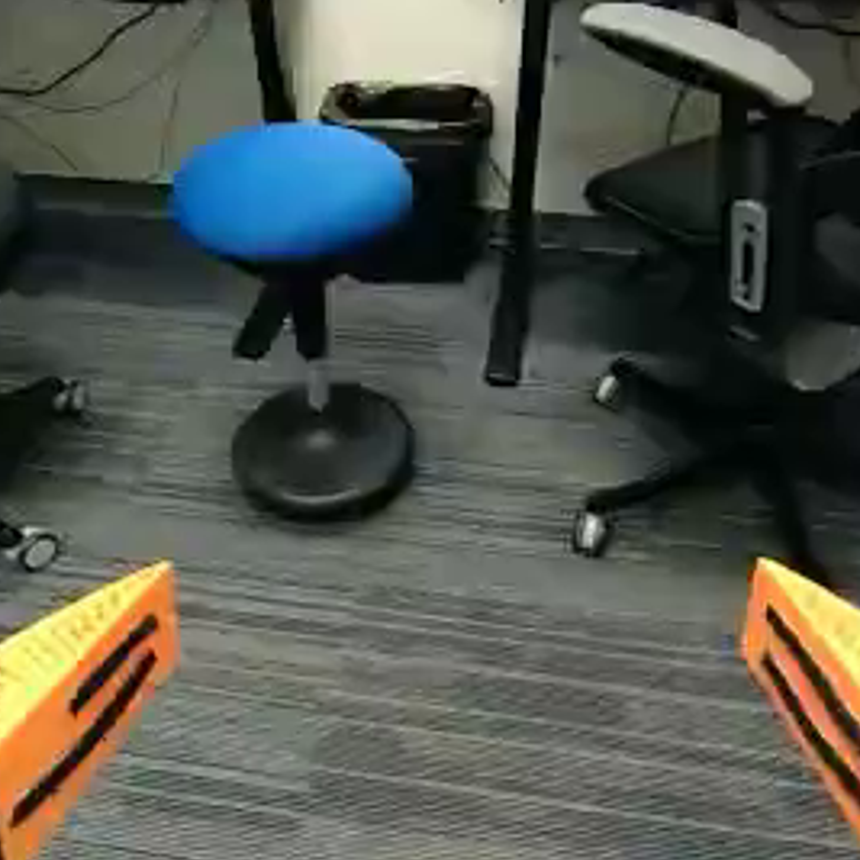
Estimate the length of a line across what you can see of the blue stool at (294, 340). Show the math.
Actual span ≈ 60.5 cm
Edge pixels: (292, 123), (296, 516)
Span in the image = √((296 - 292)² + (516 - 123)²) = 393 px
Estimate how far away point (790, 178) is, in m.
0.79
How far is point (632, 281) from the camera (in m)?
1.90
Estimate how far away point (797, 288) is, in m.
0.88
